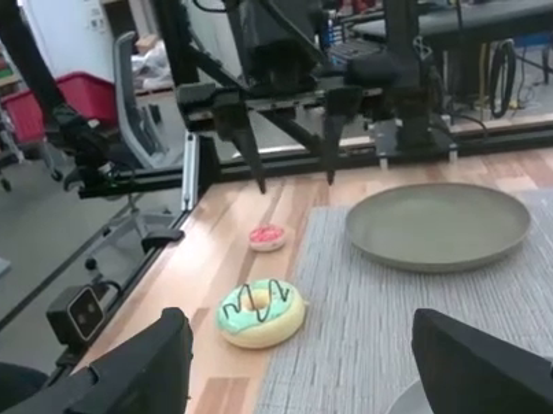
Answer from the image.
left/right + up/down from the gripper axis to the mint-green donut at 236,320 Left 3.3 cm, down 14.4 cm.
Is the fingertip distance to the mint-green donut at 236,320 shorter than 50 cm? Yep.
